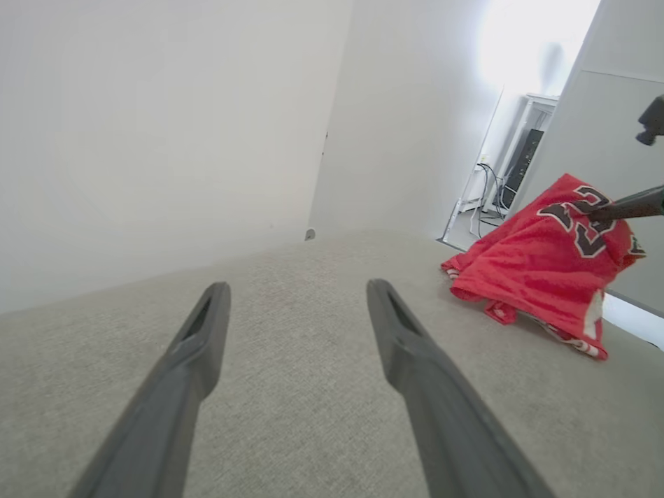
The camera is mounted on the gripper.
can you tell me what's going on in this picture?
a gripper's two dark fingers point out over a plain grey surface with pale walls behind it, and a crumpled red cloth with dark markings is off to the right with a dark rod-like thing against it.

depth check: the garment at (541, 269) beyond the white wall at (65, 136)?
Yes.

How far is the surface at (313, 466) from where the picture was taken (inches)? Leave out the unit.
7.4

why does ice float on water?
ice is less dense than liquid water because its molecules spread out as it freezes.

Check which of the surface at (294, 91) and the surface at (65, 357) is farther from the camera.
surface at (294, 91)

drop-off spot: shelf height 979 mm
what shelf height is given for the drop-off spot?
979 mm

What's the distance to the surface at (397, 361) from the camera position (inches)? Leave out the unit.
3.2

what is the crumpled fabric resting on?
the grey surface

